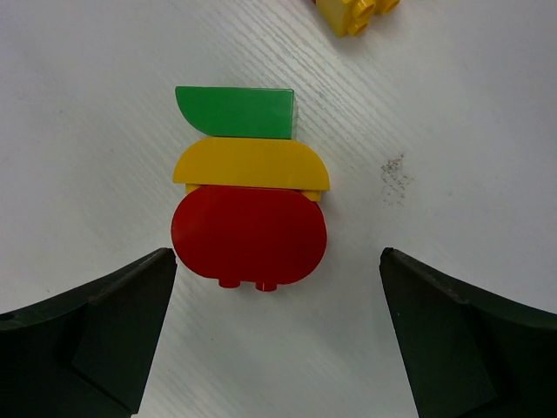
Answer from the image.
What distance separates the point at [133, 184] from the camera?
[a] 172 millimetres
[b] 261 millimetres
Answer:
[a] 172 millimetres
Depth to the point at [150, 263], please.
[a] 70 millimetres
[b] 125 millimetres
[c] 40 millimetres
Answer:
[b] 125 millimetres
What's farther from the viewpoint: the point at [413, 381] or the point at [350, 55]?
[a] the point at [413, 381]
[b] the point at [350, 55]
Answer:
[b] the point at [350, 55]
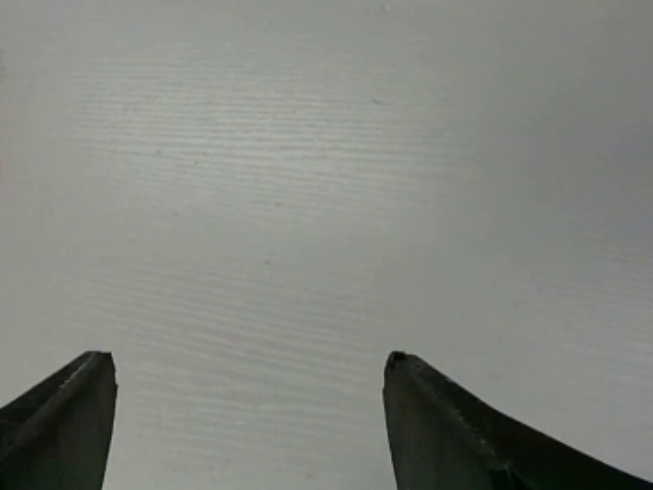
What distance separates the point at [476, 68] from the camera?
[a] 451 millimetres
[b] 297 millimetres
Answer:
[b] 297 millimetres
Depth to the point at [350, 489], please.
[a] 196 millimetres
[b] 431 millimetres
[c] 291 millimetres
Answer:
[c] 291 millimetres
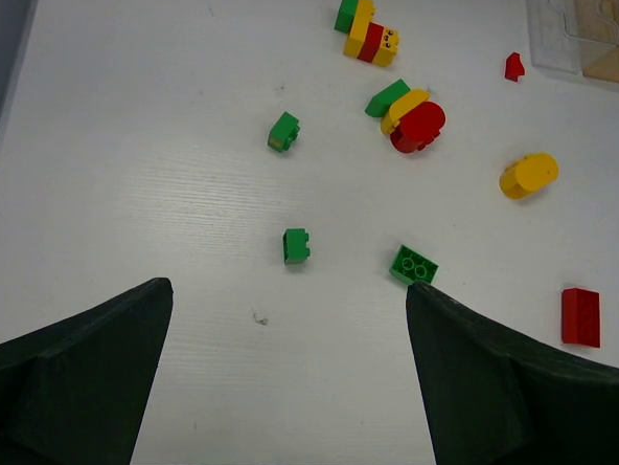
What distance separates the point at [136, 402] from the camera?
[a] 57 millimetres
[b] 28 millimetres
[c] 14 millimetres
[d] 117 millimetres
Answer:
[d] 117 millimetres
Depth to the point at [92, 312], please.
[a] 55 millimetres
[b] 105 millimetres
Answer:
[b] 105 millimetres
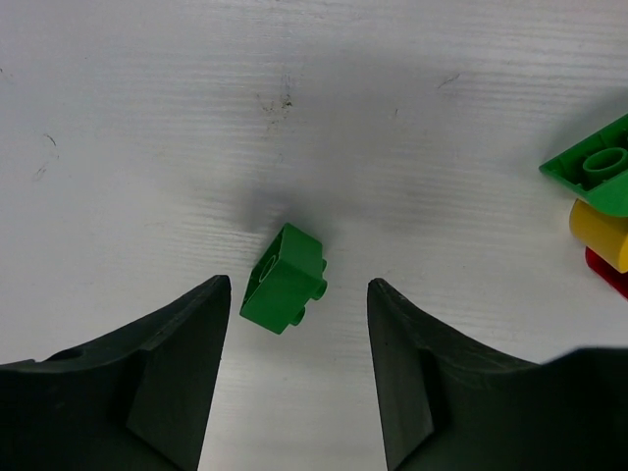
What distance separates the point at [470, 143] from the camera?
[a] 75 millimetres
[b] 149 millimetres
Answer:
[b] 149 millimetres
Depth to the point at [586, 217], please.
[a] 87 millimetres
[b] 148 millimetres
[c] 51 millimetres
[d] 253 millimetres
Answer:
[b] 148 millimetres
